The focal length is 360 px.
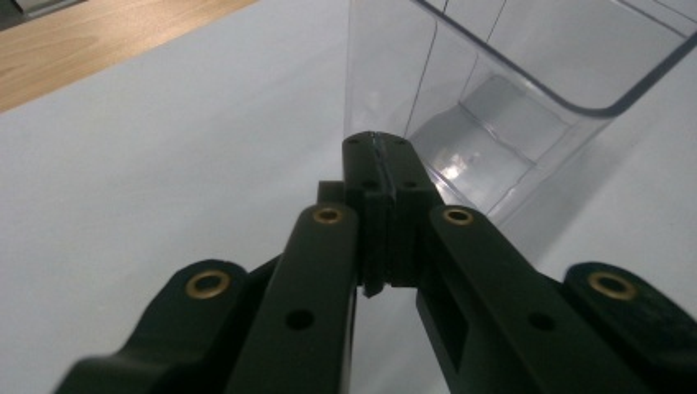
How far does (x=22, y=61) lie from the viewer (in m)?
0.214

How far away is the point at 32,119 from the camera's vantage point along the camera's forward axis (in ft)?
0.567

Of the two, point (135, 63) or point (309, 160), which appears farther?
point (135, 63)

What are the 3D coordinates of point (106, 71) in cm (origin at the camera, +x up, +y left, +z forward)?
(6.8, 13.0, 19.0)

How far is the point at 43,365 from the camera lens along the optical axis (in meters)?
0.122

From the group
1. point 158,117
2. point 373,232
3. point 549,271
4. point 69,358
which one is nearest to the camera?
point 373,232

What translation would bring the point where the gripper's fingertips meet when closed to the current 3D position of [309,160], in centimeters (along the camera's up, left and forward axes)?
(1.3, 2.3, 6.0)

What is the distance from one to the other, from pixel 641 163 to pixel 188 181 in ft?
0.717

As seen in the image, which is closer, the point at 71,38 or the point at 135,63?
the point at 135,63

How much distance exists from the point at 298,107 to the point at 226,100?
37 mm

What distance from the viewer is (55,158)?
0.163 metres

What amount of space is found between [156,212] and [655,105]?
0.855 feet

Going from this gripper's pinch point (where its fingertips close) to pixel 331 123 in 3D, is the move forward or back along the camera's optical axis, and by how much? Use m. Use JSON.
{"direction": "forward", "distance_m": 0.071}

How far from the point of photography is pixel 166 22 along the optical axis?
23.8cm

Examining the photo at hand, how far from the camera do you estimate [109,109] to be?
7.00 inches

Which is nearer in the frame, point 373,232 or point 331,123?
point 373,232

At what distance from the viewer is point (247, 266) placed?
14.2cm

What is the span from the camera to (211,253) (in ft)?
0.473

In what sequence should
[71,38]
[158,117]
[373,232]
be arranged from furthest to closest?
[71,38], [158,117], [373,232]

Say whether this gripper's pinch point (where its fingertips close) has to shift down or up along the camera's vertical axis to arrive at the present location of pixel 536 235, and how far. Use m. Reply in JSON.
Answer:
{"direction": "down", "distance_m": 0.021}

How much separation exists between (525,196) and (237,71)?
160 millimetres

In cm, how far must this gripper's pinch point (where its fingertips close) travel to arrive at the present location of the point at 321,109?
8.8

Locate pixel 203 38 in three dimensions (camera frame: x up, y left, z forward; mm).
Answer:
(92, 84, 204)

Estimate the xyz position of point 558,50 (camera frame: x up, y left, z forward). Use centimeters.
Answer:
(8.8, -12.4, 21.0)

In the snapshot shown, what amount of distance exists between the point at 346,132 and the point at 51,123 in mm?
143

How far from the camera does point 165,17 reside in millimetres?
240
